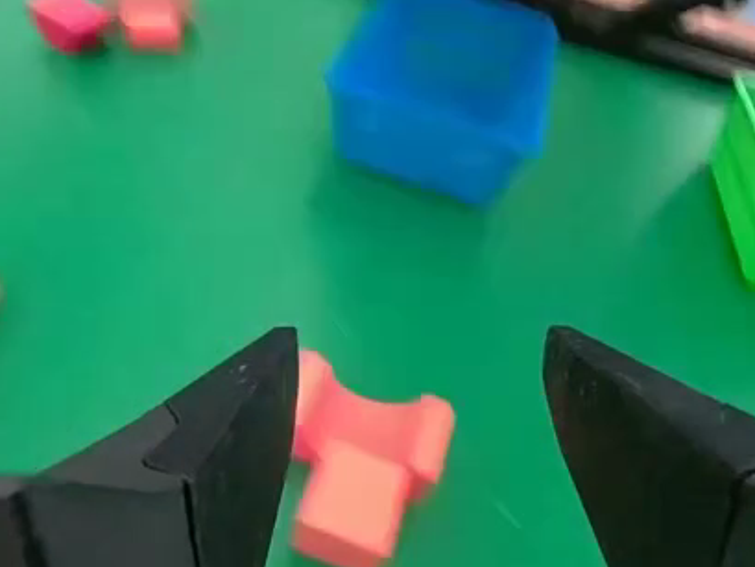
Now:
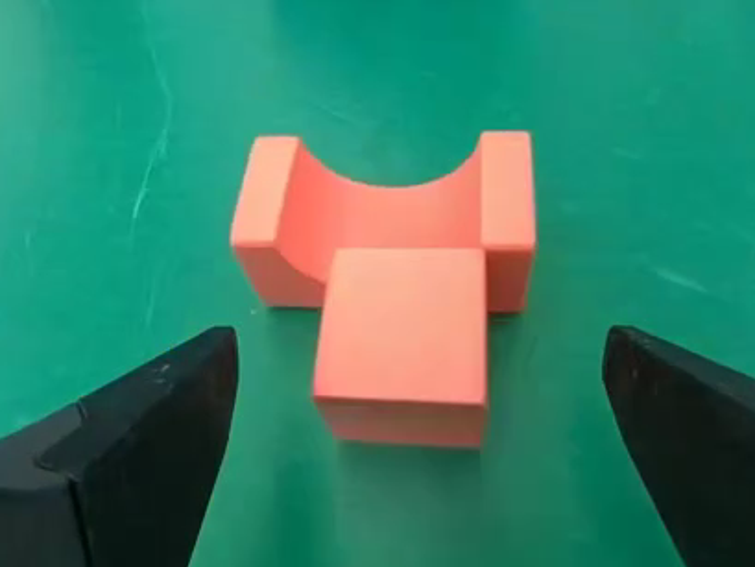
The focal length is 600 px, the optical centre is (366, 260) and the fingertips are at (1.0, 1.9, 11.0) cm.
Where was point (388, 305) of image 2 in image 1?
[353, 486]
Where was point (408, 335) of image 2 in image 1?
[359, 507]
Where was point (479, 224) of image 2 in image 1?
[409, 450]
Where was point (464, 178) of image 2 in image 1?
[408, 421]
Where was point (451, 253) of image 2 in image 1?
[390, 463]
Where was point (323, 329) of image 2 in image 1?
[310, 484]
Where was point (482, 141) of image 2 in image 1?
[422, 398]
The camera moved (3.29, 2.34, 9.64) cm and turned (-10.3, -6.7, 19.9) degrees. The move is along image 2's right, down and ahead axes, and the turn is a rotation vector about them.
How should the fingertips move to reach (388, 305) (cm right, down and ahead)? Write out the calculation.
In image 1: (353, 486)
Lens distortion: small
Corrected for the turn = (353, 486) rotated by (10.3, 6.7, -19.9) degrees = (478, 353)
Parallax in x = 478 - 388 = 90 px
Pixels from centre = 478 - 366 = 112 px
Depth = (focal length * move right - pixels from centre * move ahead) / parallax = (600 * 3.29 - 112 * 9.64) / 90 = (1974 - 1079.68) / 90 = 894.32 / 90 = 9.9 cm
Right of the camera = (x - centre x) * depth / focal length = (388 - 366) * 9.9 / 600 = 0.4 cm
Down from the camera = (y - centre y) * depth / focal length = (305 - 260) * 9.9 / 600 = 0.7 cm
From the fingertips = (right, down, depth) - fingertips = (0.4, 0.7, 9.9) - (1.0, 1.9, 11.0) = (-0.6, -1.2, -1.1) cm
Would closing now pinch that exact spot? maybe
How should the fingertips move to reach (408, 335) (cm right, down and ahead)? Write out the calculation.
In image 1: (359, 507)
Lens distortion: small
Corrected for the turn = (359, 507) rotated by (10.3, 6.7, -19.9) degrees = (490, 369)
Parallax in x = 490 - 408 = 82 px
Pixels from centre = 490 - 366 = 124 px
Depth = (focal length * move right - pixels from centre * move ahead) / parallax = (600 * 3.29 - 124 * 9.64) / 82 = (1974 - 1195.36) / 82 = 778.64 / 82 = 9.5 cm
Right of the camera = (x - centre x) * depth / focal length = (408 - 366) * 9.5 / 600 = 0.7 cm
Down from the camera = (y - centre y) * depth / focal length = (335 - 260) * 9.5 / 600 = 1.2 cm
From the fingertips = (right, down, depth) - fingertips = (0.7, 1.2, 9.5) - (1.0, 1.9, 11.0) = (-0.3, -0.7, -1.5) cm
Would closing now pinch that exact spot? maybe
